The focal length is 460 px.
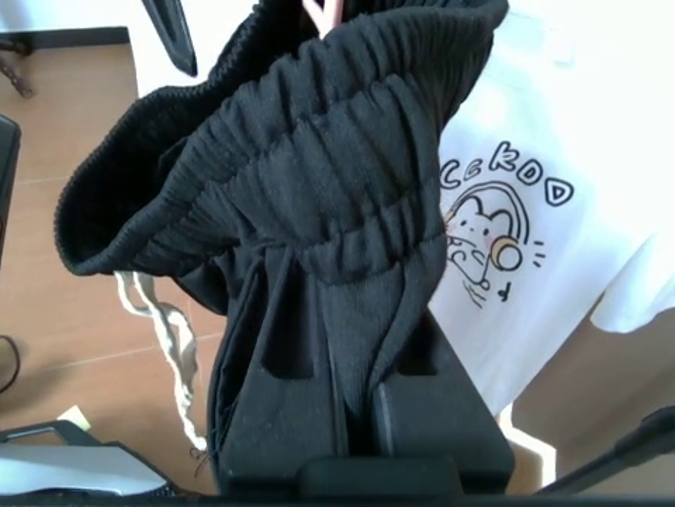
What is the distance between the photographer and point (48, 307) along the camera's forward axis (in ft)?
4.232

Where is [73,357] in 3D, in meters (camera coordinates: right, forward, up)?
(-0.745, 1.210, -0.293)

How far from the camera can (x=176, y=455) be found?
43.22 inches

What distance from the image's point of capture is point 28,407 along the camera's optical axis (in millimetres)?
1097

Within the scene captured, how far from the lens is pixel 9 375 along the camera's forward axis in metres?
1.138

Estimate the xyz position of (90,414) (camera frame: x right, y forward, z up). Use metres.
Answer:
(-0.644, 1.118, -0.421)

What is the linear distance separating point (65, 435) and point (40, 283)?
25.71 inches

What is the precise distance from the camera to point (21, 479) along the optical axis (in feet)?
2.699

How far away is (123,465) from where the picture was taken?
859mm

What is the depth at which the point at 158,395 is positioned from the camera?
1.187 meters

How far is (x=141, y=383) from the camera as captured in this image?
47.18 inches

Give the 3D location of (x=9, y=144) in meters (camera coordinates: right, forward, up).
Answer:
(-0.370, 0.474, 0.123)

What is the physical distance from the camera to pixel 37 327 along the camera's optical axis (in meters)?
1.242

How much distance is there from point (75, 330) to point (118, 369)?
19.3 centimetres
